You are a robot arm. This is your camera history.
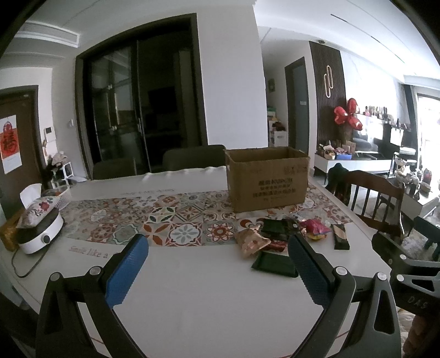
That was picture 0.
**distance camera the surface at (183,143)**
1.80 m

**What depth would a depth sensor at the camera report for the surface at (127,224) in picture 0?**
0.47 m

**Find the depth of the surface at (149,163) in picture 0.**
1.82 m

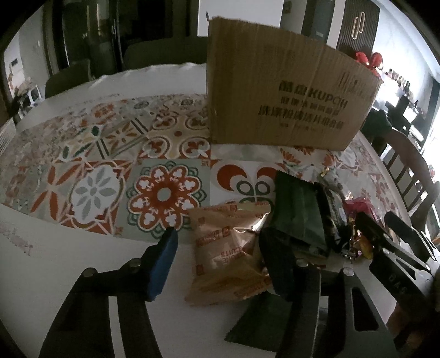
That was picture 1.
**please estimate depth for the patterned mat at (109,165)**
0.18 m

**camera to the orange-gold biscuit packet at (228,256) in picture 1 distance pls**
0.10 m

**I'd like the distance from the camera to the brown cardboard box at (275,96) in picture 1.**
0.15 m

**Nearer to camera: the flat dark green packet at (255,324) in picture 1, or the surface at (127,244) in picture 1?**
The flat dark green packet at (255,324) in picture 1

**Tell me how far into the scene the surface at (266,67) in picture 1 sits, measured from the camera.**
0.13 m

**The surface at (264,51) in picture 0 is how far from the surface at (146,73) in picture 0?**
2.57 m

